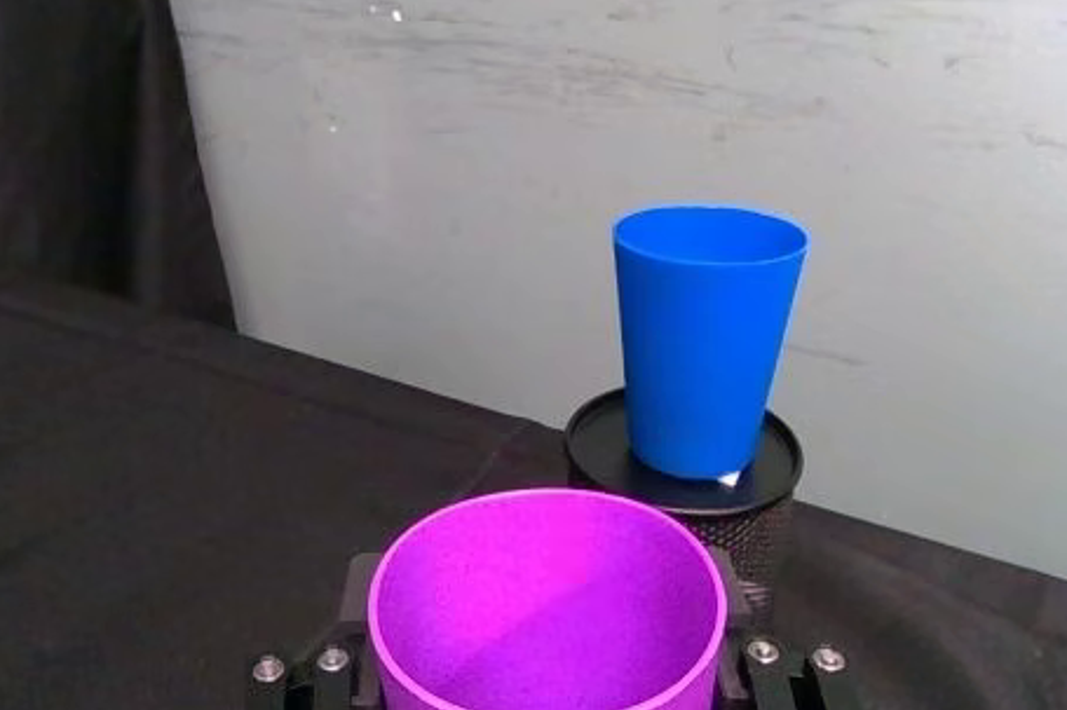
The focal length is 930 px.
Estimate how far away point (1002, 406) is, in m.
0.652
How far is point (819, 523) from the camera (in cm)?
44.3
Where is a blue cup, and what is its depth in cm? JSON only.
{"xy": [704, 272], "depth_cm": 27.9}
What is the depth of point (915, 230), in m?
0.643
